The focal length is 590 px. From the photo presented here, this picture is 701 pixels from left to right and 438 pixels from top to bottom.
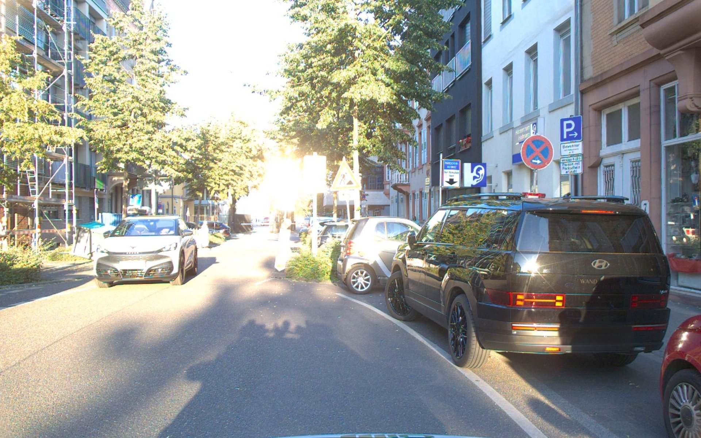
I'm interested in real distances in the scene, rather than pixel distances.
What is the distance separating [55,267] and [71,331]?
14070mm

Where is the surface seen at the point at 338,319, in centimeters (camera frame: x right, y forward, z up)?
(-26, 885, -149)

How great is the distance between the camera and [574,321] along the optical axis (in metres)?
5.22

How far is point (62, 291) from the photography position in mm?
12842

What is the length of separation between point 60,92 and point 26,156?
61.7 ft

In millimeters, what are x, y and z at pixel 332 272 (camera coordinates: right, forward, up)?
(-600, 14889, -1375)

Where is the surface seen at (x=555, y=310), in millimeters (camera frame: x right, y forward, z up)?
(1734, 5123, -787)

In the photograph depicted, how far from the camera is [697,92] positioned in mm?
8914

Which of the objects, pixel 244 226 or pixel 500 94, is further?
pixel 244 226

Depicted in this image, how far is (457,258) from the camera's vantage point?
6508 millimetres

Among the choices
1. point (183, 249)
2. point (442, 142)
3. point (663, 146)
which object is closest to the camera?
point (663, 146)

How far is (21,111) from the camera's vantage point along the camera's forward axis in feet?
48.2

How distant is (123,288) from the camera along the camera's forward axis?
13033mm

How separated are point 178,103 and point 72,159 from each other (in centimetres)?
731

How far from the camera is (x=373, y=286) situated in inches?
479

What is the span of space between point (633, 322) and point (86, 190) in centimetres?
3480

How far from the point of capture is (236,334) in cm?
768

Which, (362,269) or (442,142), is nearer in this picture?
(362,269)

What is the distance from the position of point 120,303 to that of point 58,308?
0.98 meters

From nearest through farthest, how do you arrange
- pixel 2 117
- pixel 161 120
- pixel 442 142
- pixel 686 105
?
pixel 686 105
pixel 2 117
pixel 161 120
pixel 442 142

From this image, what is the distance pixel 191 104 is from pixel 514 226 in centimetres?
2234

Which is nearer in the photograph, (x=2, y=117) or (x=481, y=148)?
(x=2, y=117)

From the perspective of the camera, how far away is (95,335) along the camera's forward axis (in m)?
7.61
